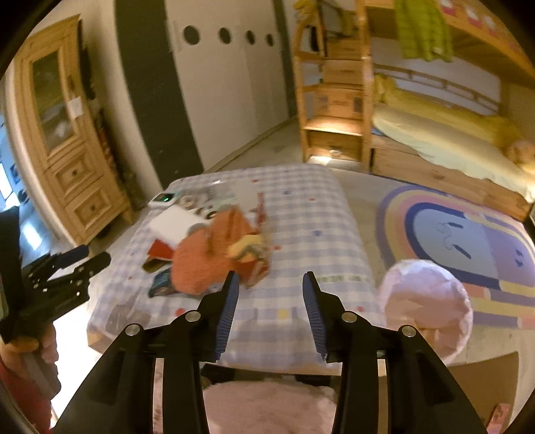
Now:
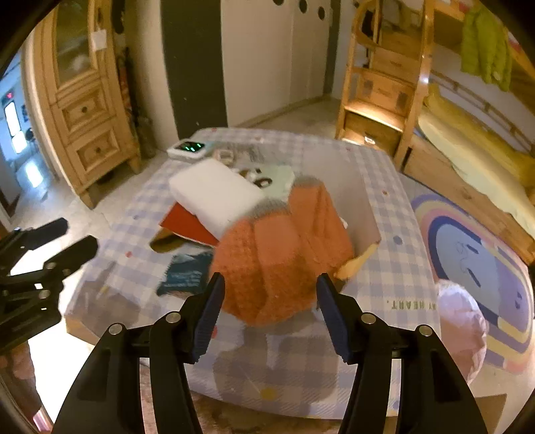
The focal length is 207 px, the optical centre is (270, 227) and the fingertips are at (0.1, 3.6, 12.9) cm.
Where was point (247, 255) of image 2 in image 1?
[185, 261]
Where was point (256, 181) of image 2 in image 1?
[208, 214]
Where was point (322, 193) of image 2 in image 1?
[235, 213]
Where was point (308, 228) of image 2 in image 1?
[222, 236]
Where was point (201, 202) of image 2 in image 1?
[168, 234]
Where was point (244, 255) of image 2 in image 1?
[184, 261]
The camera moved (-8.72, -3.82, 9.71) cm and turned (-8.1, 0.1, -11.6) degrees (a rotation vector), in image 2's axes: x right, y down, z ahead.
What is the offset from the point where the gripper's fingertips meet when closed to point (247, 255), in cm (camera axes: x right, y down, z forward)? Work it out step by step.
In image 1: (185, 261)
Lens distortion: too large to triangulate
Depth ≈ 13.6 cm
Right of the camera = (x - centre x) * depth / focal length = (247 - 270) * 13.6 / 207 = -1.5 cm
Down from the camera = (y - centre y) * depth / focal length = (255 - 227) * 13.6 / 207 = 1.8 cm
Offset = (right, down, depth) - fingertips = (-1.5, 1.8, 13.6) - (0.1, 3.6, 12.9) = (-1.6, -1.8, 0.7) cm
Between the fingers? maybe
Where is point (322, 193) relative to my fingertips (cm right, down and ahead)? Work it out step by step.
In image 1: (235, 213)
Lens distortion: small
Without the rotation = (235, 213) rotated by (8.1, -0.1, 11.6) degrees = (240, 176)
Parallax in x = 240 - 322 = -82 px
Pixels from centre = 240 - 270 = -30 px
Depth = (focal length * move right - pixels from centre * move ahead) / parallax = (207 * (-8.72) - (-30) * 9.71) / (-82) = (-1805.04 - (-291.3)) / (-82) = -1513.74 / (-82) = 18.5 cm
Right of the camera ≈ 4.8 cm
Down from the camera ≈ -3.2 cm
Offset = (right, down, depth) - fingertips = (4.8, -3.2, 18.5) - (0.1, 3.6, 12.9) = (4.7, -6.8, 5.6) cm
Between the fingers? no
